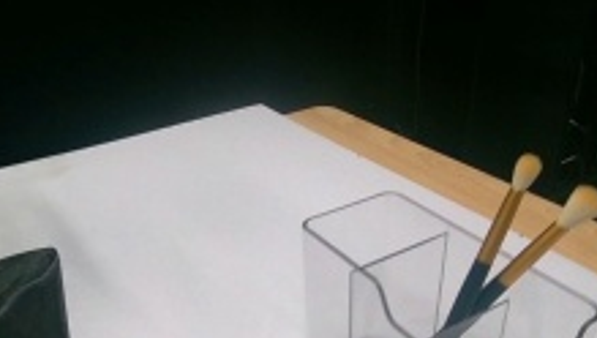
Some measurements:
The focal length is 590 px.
(1) which one closer to camera, the spot at pixel (595, 132) or the spot at pixel (423, 178)? Answer in a sentence.
Solution: Measured from the camera, the closer of the spot at pixel (595, 132) and the spot at pixel (423, 178) is the spot at pixel (423, 178).
(2) Work out which of the spot at pixel (513, 295) and the spot at pixel (355, 14) is closer to the camera. Answer in a sentence.
Solution: Weighing the spot at pixel (513, 295) against the spot at pixel (355, 14) for camera distance, the nearer is the spot at pixel (513, 295).
(3) please estimate depth for the spot at pixel (306, 213)
Answer in a sentence.
Solution: Relative to the camera, the spot at pixel (306, 213) sits at a depth of 0.51 m.
(4) Relative to the camera, is the spot at pixel (104, 66) farther off than the spot at pixel (377, 25)?
Solution: No.
(5) Distance from the spot at pixel (306, 213) to the spot at pixel (595, 132)? Answer in a sentence.
Solution: distance from the spot at pixel (595, 132) to the spot at pixel (306, 213) is roughly 1.53 m
